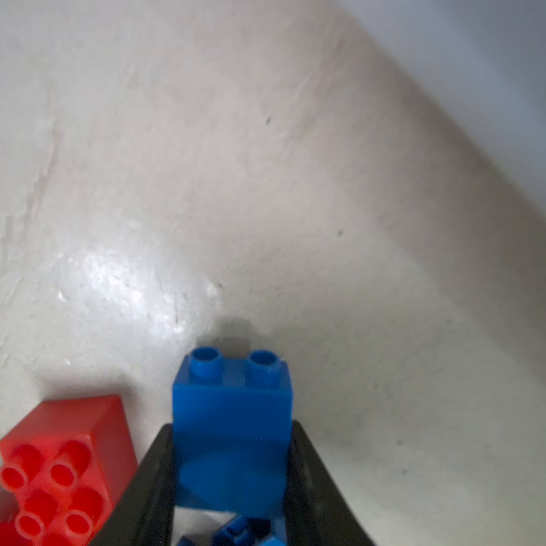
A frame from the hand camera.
Is the width of the blue brick seen at x=230, y=396 greater than 0.67 in?
[1] No
[2] Yes
2
Left or right: which way does the red lego seen at x=67, y=450 travel to reach the blue brick seen at x=230, y=396 in this shot?
[1] left
[2] right
2
